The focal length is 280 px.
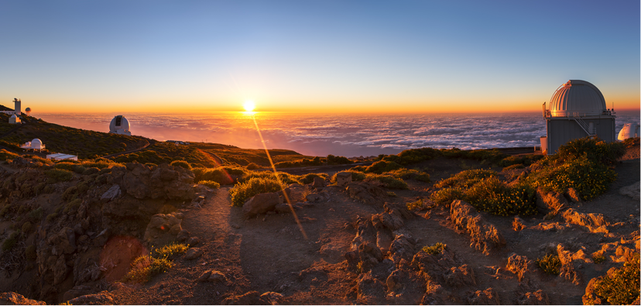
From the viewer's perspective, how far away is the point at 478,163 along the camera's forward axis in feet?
79.8

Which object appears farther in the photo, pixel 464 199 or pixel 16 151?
pixel 16 151

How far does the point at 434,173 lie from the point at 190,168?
17.1m

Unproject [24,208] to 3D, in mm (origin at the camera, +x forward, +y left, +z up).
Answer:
(10977, 11430, -2122)

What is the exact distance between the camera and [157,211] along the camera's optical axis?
30.3 feet

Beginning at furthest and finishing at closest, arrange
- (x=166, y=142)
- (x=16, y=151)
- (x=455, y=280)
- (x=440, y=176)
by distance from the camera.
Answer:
(x=166, y=142)
(x=16, y=151)
(x=440, y=176)
(x=455, y=280)

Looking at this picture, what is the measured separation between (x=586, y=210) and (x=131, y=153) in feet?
163

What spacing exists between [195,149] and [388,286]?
220ft

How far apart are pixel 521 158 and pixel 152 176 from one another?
25.1 metres

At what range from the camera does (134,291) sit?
529 centimetres

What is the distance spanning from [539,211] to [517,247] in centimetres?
241

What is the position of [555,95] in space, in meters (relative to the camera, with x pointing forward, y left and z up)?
(24.19, -19.99, 4.87)

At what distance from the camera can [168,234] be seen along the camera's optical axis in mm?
7625

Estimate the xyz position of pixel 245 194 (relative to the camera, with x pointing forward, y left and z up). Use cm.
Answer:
(1052, 279, -155)

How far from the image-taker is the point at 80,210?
30.1ft

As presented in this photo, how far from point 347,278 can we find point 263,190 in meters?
6.22

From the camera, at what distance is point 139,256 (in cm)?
718

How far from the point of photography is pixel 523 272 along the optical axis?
15.9ft

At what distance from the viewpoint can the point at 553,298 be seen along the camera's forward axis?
4.30 m

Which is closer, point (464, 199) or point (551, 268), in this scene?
point (551, 268)

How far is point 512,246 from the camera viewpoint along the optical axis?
5.98m

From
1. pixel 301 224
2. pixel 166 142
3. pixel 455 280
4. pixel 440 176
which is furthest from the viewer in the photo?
pixel 166 142

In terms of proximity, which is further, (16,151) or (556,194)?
(16,151)
